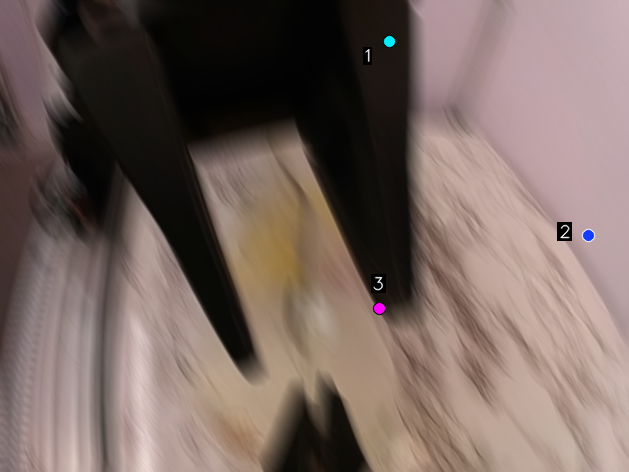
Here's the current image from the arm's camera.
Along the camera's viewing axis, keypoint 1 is 2.6 in out.
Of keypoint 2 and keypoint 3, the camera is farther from keypoint 2.
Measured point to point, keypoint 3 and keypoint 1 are 2.6 in apart.
